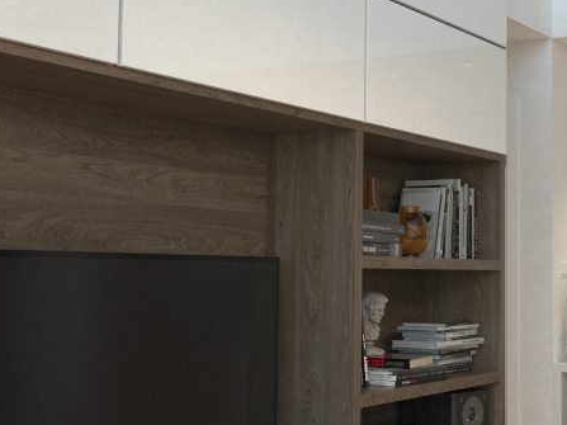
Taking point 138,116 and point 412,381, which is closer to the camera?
point 138,116

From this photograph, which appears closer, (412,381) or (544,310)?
(412,381)

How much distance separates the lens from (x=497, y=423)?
3968 millimetres

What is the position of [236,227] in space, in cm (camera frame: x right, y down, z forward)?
(-13, 4, 324)

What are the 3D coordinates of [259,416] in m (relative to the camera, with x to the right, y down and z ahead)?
(-0.06, 0.55, 3.09)

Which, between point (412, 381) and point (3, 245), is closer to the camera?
point (3, 245)

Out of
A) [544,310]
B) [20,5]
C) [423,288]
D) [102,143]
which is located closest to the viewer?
[20,5]

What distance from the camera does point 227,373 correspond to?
9.77 feet

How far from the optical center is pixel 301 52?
294 centimetres

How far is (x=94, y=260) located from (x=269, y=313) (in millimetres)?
691

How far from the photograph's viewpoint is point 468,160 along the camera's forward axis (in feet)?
13.1

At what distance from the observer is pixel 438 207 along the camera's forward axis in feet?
12.5

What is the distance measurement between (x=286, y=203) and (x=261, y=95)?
595mm

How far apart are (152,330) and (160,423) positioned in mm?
226

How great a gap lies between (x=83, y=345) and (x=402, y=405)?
1673 mm

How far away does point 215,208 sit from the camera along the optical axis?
125 inches

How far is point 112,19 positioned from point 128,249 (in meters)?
0.71

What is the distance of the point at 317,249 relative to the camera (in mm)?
3249

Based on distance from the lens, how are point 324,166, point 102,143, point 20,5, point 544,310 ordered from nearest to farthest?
point 20,5
point 102,143
point 324,166
point 544,310

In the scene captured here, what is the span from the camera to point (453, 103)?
3663 mm

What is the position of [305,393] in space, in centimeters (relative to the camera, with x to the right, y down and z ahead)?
(6, 52, 325)

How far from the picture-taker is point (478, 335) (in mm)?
4028

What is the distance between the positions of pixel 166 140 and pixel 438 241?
119 cm
